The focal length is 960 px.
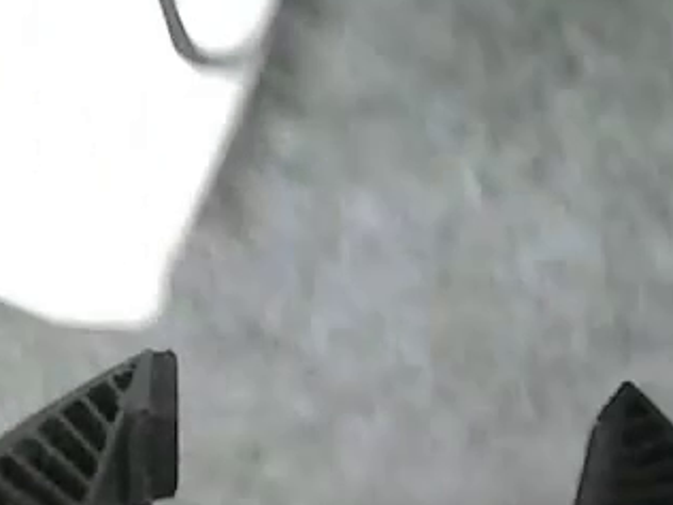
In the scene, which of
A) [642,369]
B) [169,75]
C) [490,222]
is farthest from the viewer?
[642,369]

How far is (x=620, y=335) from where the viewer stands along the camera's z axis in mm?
216

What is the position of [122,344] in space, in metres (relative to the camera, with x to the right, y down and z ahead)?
(-0.048, 0.020, 0.211)

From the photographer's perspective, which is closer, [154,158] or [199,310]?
[154,158]

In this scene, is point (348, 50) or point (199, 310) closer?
point (348, 50)

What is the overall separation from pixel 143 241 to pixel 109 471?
0.085 metres

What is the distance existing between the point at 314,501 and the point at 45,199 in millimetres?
106

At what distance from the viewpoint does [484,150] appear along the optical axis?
189mm

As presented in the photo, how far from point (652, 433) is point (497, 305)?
0.307 feet

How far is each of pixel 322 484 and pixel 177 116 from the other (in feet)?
0.349

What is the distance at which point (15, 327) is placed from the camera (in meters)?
0.207

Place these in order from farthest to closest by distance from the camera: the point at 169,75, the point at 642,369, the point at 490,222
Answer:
the point at 642,369 > the point at 490,222 > the point at 169,75

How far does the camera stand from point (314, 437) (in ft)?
0.750

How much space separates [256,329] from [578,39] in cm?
8.9

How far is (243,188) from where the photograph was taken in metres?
0.191

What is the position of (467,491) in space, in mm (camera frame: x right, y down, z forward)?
(32, 58, 240)

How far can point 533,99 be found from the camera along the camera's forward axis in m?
0.184

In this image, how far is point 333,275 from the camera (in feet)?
0.667

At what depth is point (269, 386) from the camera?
0.219 metres

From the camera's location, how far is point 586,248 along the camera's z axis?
203mm

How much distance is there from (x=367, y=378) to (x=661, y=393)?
66 millimetres

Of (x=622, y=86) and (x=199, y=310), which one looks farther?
(x=199, y=310)

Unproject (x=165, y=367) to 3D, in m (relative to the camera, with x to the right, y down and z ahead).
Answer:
(-0.023, 0.016, 0.130)
